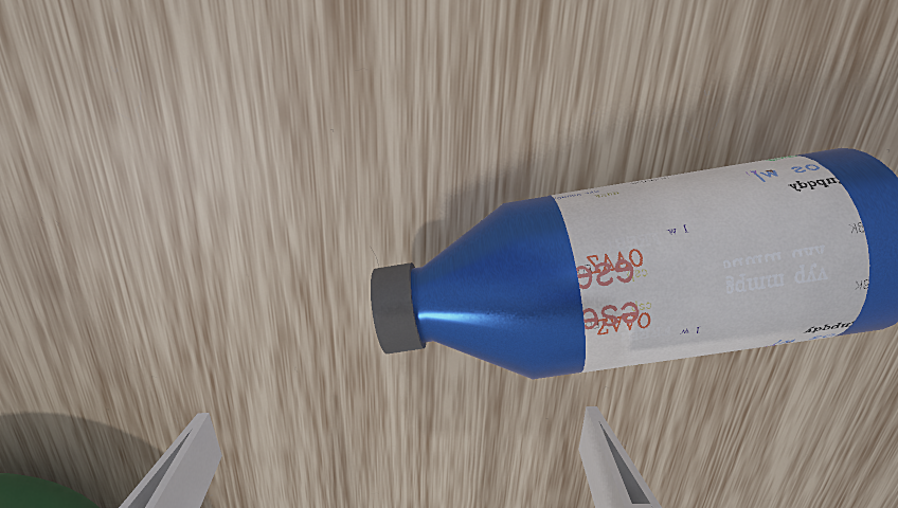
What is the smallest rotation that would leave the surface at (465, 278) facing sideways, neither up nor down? approximately 38 degrees
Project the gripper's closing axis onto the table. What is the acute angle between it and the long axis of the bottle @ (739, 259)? approximately 9 degrees
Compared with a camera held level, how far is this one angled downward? approximately 65 degrees
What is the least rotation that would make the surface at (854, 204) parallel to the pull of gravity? approximately 41 degrees
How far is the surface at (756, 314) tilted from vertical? approximately 85 degrees
